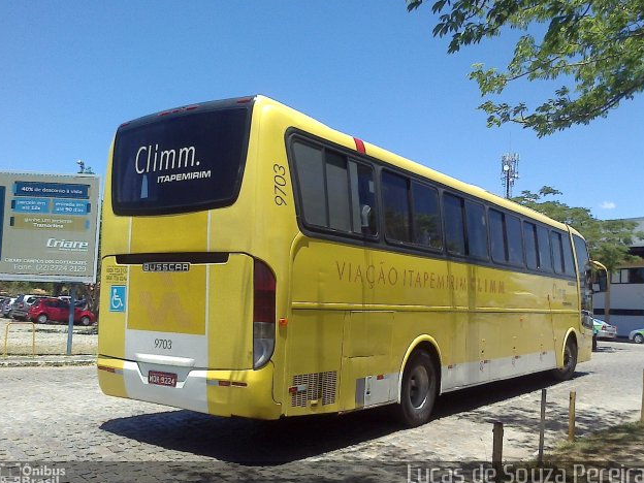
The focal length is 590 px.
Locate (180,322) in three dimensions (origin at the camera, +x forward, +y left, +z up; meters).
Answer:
(6.37, 1.53, -0.87)

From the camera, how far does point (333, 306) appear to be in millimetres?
6659

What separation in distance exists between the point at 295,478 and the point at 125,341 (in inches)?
102

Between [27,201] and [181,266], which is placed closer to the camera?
[181,266]

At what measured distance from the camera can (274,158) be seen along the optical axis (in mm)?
6160

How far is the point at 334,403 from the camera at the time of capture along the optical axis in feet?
21.6

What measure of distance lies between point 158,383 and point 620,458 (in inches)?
199

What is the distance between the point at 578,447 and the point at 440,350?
231 centimetres

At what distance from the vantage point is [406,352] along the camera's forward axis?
789 centimetres

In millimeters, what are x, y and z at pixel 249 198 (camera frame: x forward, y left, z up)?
(6021, 741, 436)

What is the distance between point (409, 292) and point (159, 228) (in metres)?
3.39

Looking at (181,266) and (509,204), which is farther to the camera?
(509,204)

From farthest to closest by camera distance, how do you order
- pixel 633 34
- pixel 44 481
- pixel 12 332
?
pixel 12 332 → pixel 633 34 → pixel 44 481

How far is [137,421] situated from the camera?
798 cm

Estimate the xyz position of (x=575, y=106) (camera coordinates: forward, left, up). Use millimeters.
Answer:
(8828, -3782, 2010)

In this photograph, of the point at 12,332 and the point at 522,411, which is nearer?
the point at 522,411

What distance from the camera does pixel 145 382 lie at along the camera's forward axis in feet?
21.6

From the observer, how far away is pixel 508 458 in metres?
6.68

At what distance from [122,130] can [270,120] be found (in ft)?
7.70

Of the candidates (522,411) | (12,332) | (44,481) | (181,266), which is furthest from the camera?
(12,332)

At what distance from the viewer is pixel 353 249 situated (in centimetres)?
698

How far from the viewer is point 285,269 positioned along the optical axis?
607 centimetres

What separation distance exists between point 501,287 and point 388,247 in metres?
3.88
